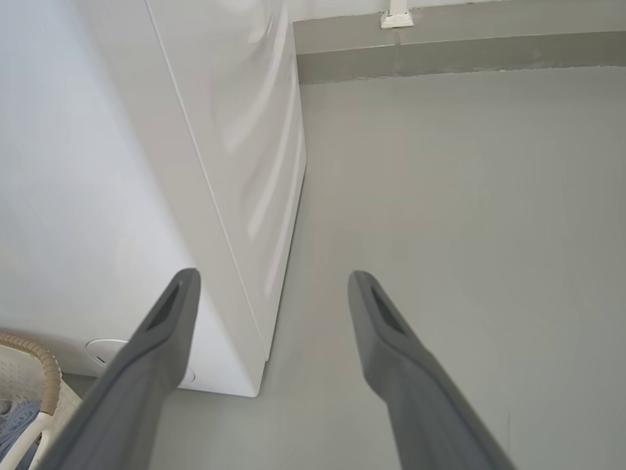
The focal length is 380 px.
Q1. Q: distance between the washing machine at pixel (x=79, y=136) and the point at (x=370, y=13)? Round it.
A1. About 96 centimetres, straight-line.

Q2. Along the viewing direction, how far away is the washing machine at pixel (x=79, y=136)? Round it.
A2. Its depth is about 15 centimetres.

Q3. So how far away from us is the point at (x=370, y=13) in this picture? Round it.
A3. I'd say 93 centimetres.

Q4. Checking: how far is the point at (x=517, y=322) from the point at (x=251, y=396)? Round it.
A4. Around 29 centimetres, point to point.

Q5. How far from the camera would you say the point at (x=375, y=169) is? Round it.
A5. Looks like 64 centimetres.

